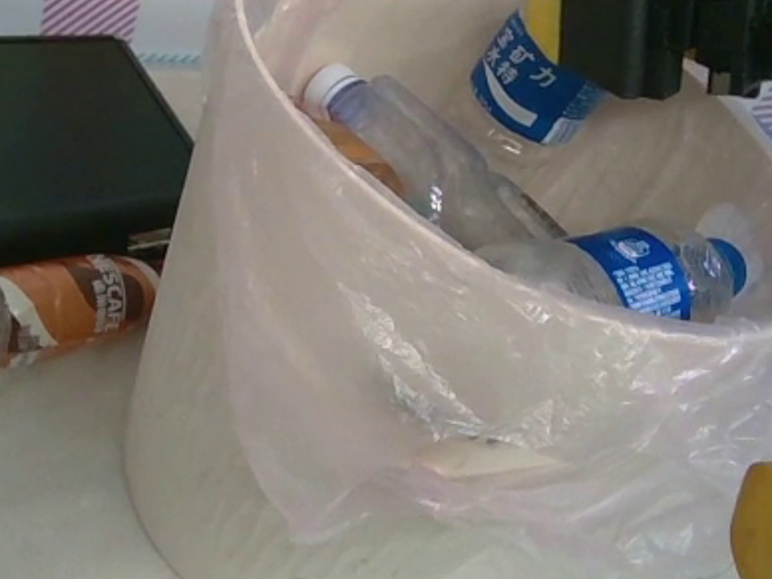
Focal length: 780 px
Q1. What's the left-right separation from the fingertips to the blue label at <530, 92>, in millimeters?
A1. About 99mm to the right, I think.

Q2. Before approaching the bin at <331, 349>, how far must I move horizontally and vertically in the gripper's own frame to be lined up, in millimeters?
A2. The gripper should go 2mm to the left and 75mm down.

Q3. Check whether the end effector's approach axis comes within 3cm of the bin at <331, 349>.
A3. no

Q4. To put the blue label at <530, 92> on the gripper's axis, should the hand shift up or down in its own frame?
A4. You'd move down.

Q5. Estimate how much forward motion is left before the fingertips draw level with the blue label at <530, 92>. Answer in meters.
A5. It's 0.313m.

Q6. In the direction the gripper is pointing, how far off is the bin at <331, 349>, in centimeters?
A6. 13.7cm.

